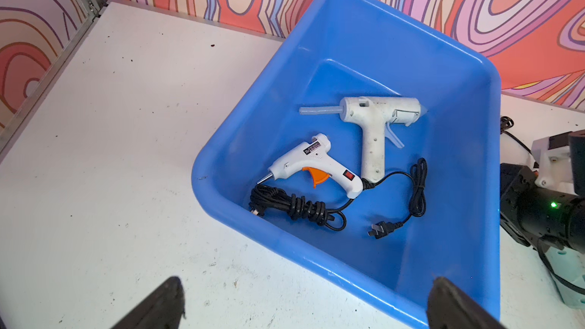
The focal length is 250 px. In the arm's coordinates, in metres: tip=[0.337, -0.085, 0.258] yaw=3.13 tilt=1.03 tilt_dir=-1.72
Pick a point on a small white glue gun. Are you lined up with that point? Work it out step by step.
Small white glue gun: at (373, 112)
Where the gripper would land if lowered vertically: (259, 305)
Offset right in the image: about 0.161 m
Offset up in the image: about 0.259 m
Image right, in the arm's axes = (cos(yaw), sin(yaw)) = (cos(3.13), sin(3.13)) = (-1.000, 0.012)
Image up, in the arm's axes = (-sin(yaw), cos(yaw)) = (-0.012, -1.000)
Move = offset right * image right + offset up * image up = 0.161 * (-1.000, 0.012) + 0.259 * (-0.012, -1.000) = (-0.164, -0.257) m
Target = tip + move = (0.337, -0.085) + (-0.164, -0.257) = (0.173, -0.342) m
Distance to move = sqrt((-0.164)^2 + (-0.257)^2) = 0.305 m
Lined up (within 0.02 m)? 0.305 >= 0.02, so no
